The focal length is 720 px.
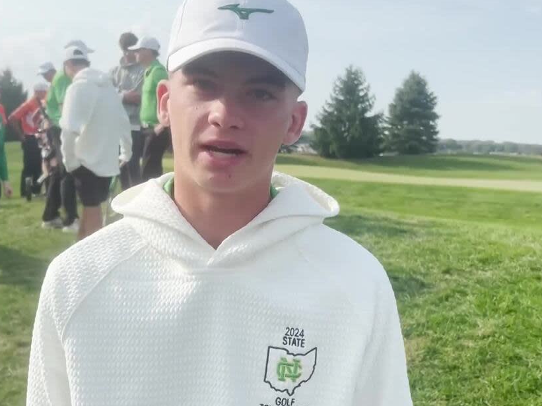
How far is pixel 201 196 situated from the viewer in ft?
5.88

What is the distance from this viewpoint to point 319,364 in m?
1.74

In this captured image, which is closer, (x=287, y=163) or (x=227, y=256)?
(x=227, y=256)

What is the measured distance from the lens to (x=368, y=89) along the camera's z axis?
5367 centimetres

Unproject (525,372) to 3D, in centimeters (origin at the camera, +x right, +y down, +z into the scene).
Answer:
(147, 97, 421)

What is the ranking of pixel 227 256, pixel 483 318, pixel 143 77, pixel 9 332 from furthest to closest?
pixel 143 77 → pixel 9 332 → pixel 483 318 → pixel 227 256

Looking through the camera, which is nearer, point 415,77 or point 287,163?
point 287,163

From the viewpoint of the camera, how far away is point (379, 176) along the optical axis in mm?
30368

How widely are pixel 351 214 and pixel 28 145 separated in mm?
6271

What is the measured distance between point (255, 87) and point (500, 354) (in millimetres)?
3329

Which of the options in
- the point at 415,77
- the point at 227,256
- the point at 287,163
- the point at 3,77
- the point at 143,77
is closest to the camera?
the point at 227,256

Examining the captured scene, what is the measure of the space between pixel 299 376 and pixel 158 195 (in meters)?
0.57

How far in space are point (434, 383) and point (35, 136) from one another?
401 inches

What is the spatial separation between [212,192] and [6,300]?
5.55 m

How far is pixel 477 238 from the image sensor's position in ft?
24.8

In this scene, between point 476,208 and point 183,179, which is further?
point 476,208

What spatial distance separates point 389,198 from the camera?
19429mm

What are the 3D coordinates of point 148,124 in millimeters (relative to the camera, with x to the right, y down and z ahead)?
(-1434, -914, 8413)

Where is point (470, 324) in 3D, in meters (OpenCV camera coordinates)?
(1.35, 0.82, 4.94)

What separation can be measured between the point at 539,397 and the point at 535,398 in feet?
0.08

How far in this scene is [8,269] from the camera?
7857mm

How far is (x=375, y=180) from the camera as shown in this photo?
2669 cm

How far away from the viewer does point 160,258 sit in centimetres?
178
